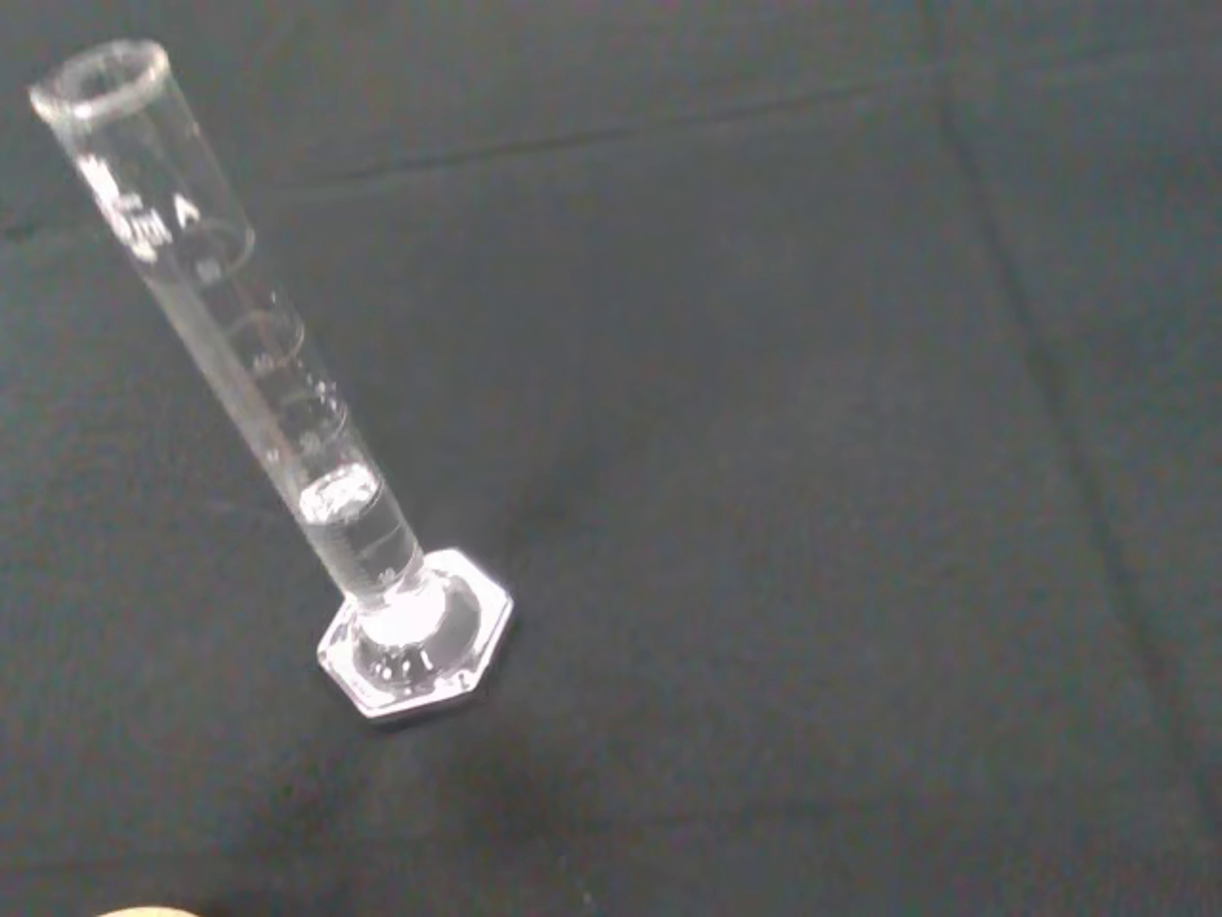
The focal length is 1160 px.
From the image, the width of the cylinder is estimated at 2.6 cm.
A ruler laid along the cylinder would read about 16.2 cm.
